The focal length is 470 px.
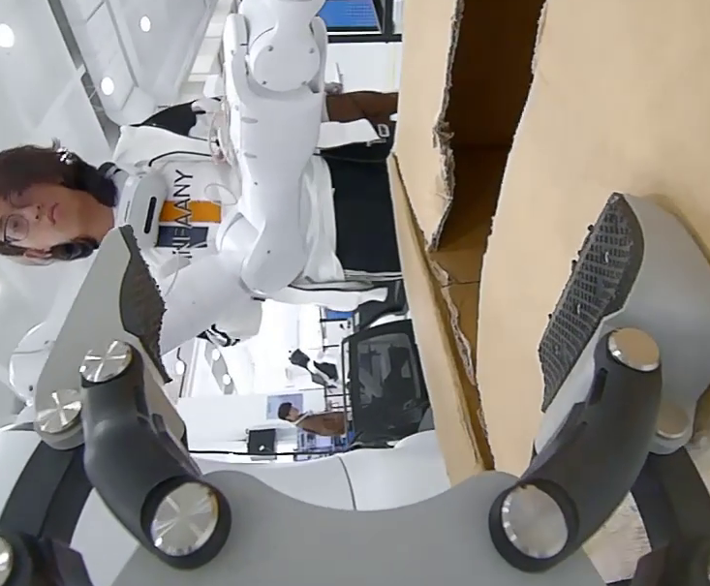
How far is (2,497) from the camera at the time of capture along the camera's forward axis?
1.379 ft

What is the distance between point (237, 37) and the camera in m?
0.452

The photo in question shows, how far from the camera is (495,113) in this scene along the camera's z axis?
0.308 metres

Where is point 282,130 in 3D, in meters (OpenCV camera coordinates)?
(-0.093, -0.186, 0.523)

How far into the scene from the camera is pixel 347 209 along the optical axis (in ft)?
2.860

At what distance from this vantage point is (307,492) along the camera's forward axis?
1.660 ft

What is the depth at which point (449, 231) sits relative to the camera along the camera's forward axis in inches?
11.70

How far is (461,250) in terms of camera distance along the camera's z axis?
0.289m

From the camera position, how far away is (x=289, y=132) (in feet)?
1.734

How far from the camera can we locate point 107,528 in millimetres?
438
